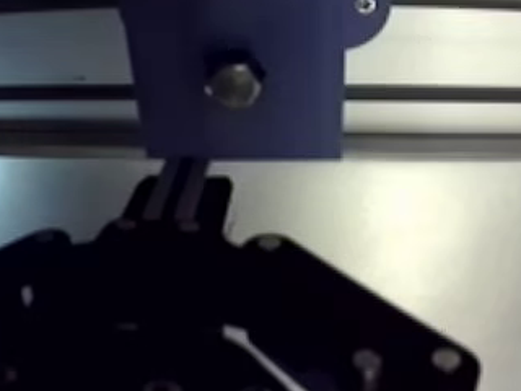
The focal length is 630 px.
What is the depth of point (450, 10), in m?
0.27
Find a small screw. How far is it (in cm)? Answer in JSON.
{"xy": [367, 2], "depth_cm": 26.4}
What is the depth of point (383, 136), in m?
0.31
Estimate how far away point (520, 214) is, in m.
0.32
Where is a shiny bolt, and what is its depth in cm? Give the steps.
Location: (233, 85)
Opposite edges: (205, 85), (261, 85)
Apparent span = 261 − 205 = 56 px
Real span ≈ 1.8 cm
Depth = focal length × real span ÷ apparent span = 630 × 1.8 ÷ 56 = 20.2 cm
